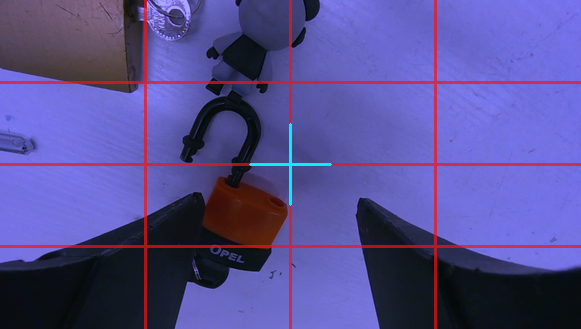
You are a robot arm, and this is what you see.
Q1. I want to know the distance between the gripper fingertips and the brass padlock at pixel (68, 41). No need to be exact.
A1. 4 inches

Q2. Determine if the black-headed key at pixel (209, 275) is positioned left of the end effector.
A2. Yes

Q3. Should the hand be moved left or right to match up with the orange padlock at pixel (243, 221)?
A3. Left

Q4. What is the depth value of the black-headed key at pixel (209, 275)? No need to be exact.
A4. 7 inches

